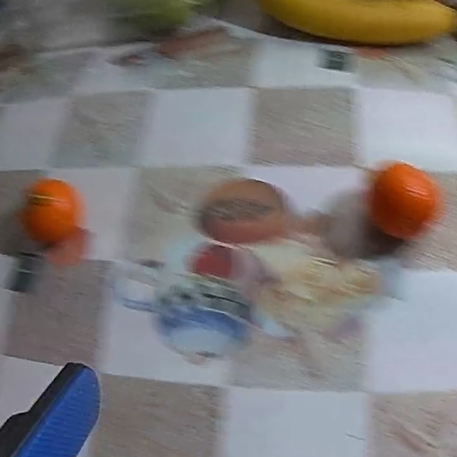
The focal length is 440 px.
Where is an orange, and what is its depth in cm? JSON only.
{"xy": [404, 202], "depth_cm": 19.7}
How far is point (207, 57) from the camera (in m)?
0.290
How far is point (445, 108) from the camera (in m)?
0.259
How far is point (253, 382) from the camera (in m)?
0.197
